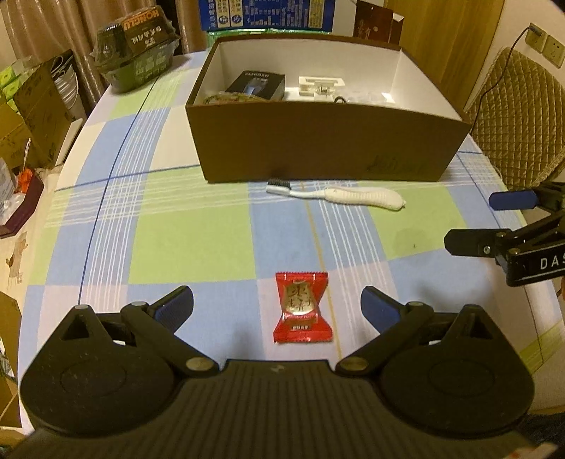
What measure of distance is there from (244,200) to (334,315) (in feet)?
0.576

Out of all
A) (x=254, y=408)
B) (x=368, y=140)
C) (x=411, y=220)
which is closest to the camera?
(x=254, y=408)

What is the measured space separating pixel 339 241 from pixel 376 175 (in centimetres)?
11.6

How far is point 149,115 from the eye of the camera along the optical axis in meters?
0.430

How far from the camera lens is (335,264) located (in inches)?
11.03

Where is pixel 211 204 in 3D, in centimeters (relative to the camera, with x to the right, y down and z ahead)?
(-8.3, -2.6, 32.4)

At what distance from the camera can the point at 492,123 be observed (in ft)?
2.147

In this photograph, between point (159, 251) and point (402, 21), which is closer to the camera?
point (159, 251)

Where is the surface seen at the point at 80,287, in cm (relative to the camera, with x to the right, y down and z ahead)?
(-24.5, 7.8, 25.4)

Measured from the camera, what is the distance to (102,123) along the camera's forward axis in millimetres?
427

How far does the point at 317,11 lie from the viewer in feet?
1.309

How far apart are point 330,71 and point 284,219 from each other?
0.325 m

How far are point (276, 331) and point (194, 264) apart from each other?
0.393 ft

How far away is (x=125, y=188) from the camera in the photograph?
0.338 metres

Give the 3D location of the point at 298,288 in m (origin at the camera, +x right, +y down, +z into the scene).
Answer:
(0.019, 0.060, 0.243)

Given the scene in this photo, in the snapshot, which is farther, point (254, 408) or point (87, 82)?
point (87, 82)

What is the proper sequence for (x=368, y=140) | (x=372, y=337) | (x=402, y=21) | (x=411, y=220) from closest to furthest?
(x=372, y=337), (x=368, y=140), (x=411, y=220), (x=402, y=21)

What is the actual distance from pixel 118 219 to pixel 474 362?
378 millimetres

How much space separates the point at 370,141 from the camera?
28.5 cm

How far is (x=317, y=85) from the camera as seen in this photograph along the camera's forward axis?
0.428m

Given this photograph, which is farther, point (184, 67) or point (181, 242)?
point (184, 67)

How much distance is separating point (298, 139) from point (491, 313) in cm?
32.6

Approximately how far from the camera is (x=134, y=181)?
1.132 ft
